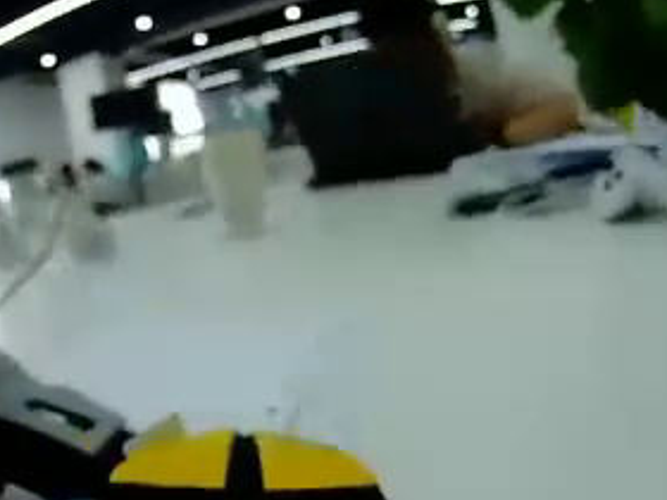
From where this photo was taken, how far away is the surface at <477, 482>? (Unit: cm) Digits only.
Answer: 15.1
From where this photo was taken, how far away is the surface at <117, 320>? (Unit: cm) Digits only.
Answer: 38.8
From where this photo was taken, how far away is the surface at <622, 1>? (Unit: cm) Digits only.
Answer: 33.6
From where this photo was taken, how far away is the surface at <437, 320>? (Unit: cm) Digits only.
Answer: 28.5
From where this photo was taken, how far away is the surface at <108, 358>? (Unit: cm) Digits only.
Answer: 30.9
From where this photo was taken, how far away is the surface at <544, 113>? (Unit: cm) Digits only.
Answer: 105.6
